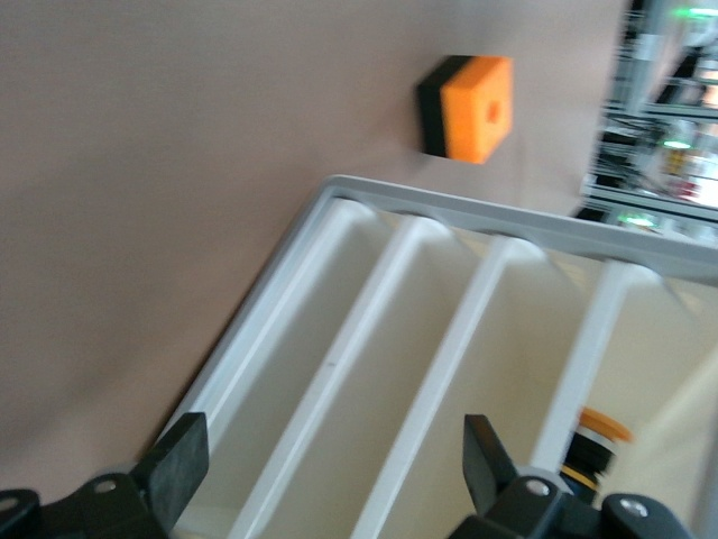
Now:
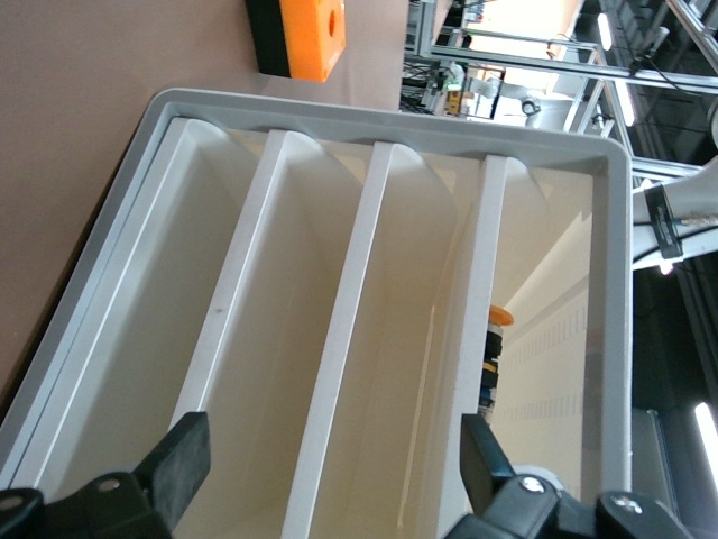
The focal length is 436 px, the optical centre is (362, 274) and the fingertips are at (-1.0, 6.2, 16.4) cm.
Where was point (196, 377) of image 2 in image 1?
[300, 418]
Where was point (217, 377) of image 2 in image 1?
[318, 422]
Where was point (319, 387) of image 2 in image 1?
[394, 453]
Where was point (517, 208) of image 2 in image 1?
[648, 315]
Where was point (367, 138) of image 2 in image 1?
[492, 230]
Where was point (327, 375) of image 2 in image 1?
[404, 444]
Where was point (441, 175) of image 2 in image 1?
[566, 270]
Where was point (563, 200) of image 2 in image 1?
[714, 315]
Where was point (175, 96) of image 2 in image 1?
[338, 181]
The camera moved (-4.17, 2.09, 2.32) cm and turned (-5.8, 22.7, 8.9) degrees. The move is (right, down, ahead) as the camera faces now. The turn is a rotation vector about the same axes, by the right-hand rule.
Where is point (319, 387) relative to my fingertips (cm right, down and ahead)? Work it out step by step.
Same point in image 1: (394, 453)
Lens distortion: small
Without the rotation = (394, 453) rotated by (5.8, -22.7, -8.9) degrees = (244, 415)
Shift in x = 244 - 319 = -75 px
Pixels from centre = 244 - 362 = -118 px
Depth = (focal length * move right - pixels from centre * move ahead) / shift = (436 * (-4.17) - (-118) * 2.32) / (-75) = (-1818.12 - (-273.76)) / (-75) = -1544.36 / (-75) = 20.6 cm
Right of the camera = (x - centre x) * depth / focal length = (319 - 362) * 20.6 / 436 = -2.0 cm
Down from the camera = (y - centre y) * depth / focal length = (387 - 274) * 20.6 / 436 = 5.3 cm
From the fingertips = (right, down, depth) - fingertips = (-2.0, 5.3, 20.6) - (-1.0, 6.2, 16.4) = (-1.0, -0.9, 4.2) cm
Would closing now pinch that exact spot? no
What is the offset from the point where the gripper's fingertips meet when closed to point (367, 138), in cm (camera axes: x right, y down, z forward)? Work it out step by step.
Same point in image 1: (492, 230)
Lens distortion: small
Without the rotation = (492, 230) rotated by (5.8, -22.7, -8.9) degrees = (305, 181)
Shift in x = 305 - 367 = -62 px
Pixels from centre = 305 - 362 = -57 px
Depth = (focal length * move right - pixels from centre * move ahead) / shift = (436 * (-4.17) - (-57) * 2.32) / (-62) = (-1818.12 - (-132.24)) / (-62) = -1685.88 / (-62) = 27.2 cm
Right of the camera = (x - centre x) * depth / focal length = (367 - 362) * 27.2 / 436 = 0.3 cm
Down from the camera = (y - centre y) * depth / focal length = (138 - 274) * 27.2 / 436 = -8.5 cm
From the fingertips = (right, down, depth) - fingertips = (0.3, -8.5, 27.2) - (-1.0, 6.2, 16.4) = (1.3, -14.7, 10.8) cm
Would closing now pinch that exact spot? no
